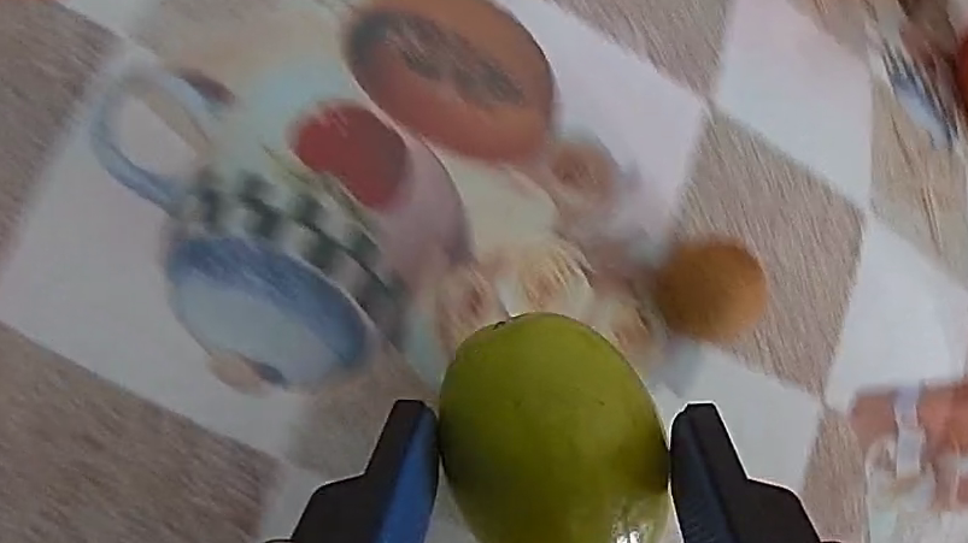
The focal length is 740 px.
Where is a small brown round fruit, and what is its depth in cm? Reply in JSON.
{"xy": [710, 288], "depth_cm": 16.0}
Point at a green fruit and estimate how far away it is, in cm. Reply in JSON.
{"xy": [549, 429], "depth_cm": 10.7}
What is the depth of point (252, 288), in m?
0.132
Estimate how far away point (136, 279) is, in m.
0.121
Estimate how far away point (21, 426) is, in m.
0.104
